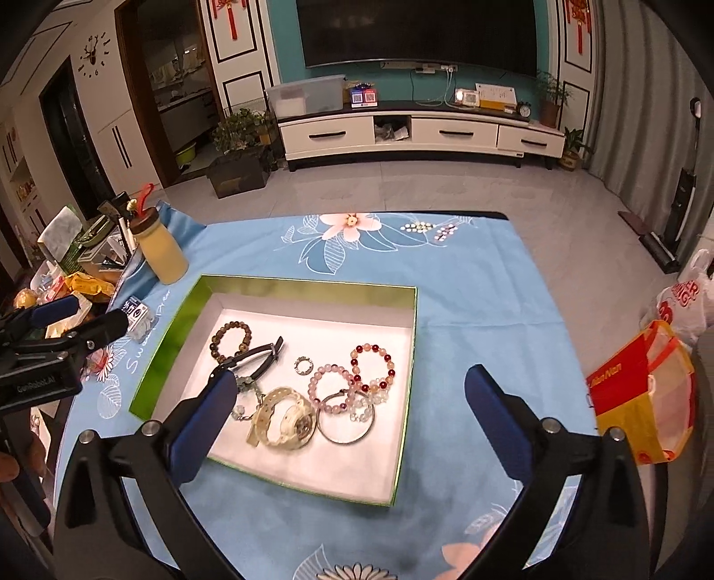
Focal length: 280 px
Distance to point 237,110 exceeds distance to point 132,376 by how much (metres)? 1.311 meters.
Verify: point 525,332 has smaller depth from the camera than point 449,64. Yes.
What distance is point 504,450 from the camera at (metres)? 0.068 meters.
